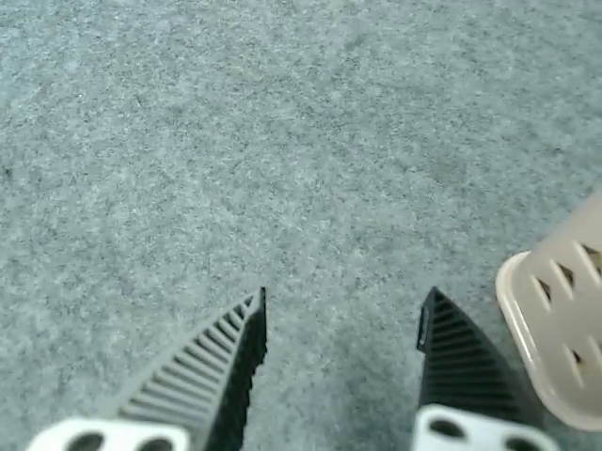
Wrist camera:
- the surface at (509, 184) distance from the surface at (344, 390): 10.7 cm
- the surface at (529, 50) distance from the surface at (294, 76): 11.2 cm
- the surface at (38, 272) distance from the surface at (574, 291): 18.5 cm
